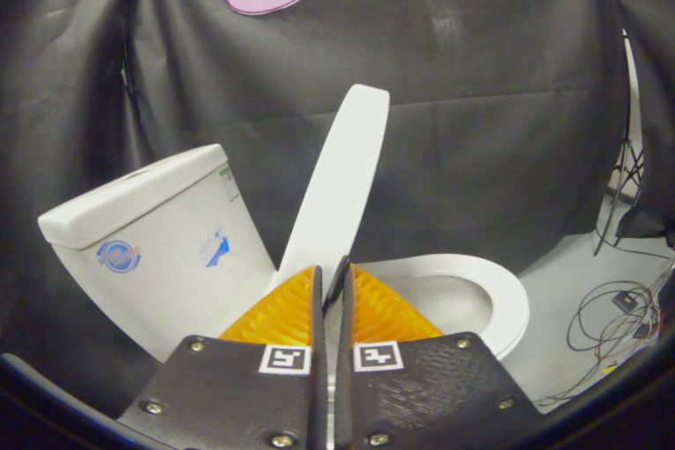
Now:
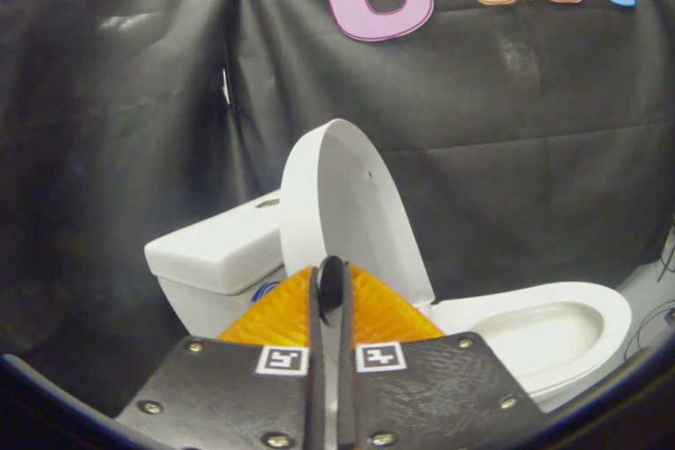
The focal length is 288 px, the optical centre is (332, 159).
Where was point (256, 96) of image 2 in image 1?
[148, 76]
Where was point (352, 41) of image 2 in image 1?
[240, 16]
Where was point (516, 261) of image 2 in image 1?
[412, 223]
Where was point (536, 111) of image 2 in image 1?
[421, 75]
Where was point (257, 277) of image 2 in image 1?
[104, 233]
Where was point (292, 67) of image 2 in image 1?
[183, 45]
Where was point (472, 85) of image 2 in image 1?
[351, 52]
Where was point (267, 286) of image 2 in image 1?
[108, 243]
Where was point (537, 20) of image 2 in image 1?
out of view
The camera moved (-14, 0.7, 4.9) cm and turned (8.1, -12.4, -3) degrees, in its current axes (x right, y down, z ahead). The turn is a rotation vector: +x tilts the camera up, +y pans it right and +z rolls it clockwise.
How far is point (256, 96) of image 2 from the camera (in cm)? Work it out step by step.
Same point in image 1: (148, 76)
Lens distortion: too large to triangulate
Estimated depth ~ 72.0 cm
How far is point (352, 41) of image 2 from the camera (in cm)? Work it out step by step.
Same point in image 1: (240, 16)
Lens distortion: too large to triangulate
Estimated depth ~ 74.2 cm
